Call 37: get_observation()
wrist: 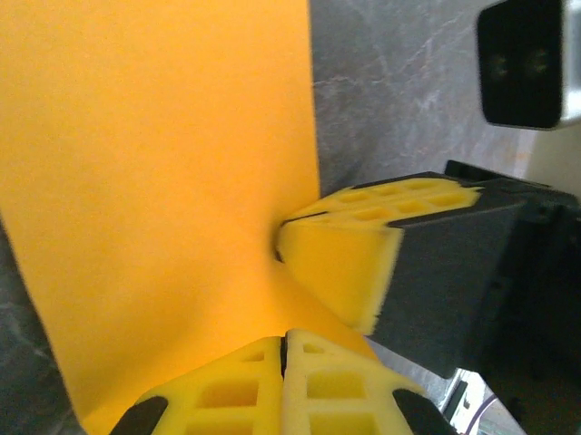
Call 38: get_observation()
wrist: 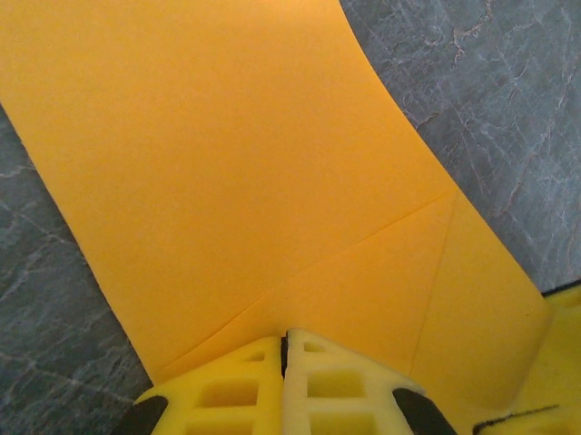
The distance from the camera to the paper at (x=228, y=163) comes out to 89mm.
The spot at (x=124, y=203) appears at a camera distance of 77mm.
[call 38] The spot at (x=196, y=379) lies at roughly 68mm from the camera.
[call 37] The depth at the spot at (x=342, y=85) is 136mm.
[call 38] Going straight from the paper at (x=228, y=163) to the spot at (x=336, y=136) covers 36mm.
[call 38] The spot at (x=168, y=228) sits 81mm from the camera.
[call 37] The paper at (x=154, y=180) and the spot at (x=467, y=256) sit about 86mm from each other.
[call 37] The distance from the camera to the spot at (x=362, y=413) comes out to 58mm.
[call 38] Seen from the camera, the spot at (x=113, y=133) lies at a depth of 76mm.
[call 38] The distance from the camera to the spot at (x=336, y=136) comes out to 107mm.
